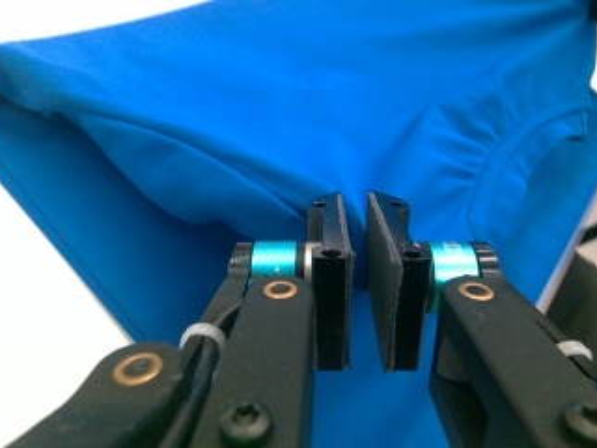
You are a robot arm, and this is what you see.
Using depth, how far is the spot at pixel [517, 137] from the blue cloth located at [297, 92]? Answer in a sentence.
As the crow flies, the spot at pixel [517, 137] to the blue cloth located at [297, 92] is 4.6 in.
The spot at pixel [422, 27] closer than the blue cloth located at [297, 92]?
nope
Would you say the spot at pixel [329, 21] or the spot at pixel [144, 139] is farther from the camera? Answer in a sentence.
In this photo, of the spot at pixel [329, 21] and the spot at pixel [144, 139], the more distant one is the spot at pixel [329, 21].
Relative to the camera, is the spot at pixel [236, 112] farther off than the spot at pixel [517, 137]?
nope
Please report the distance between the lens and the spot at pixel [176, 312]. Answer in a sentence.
From the viewpoint of this photo, the spot at pixel [176, 312] is 5.4 in away.
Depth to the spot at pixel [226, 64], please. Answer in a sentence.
The camera sees the spot at pixel [226, 64] at a depth of 7.4 in.
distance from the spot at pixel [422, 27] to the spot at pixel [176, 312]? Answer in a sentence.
The distance of the spot at pixel [422, 27] from the spot at pixel [176, 312] is about 7.5 in.
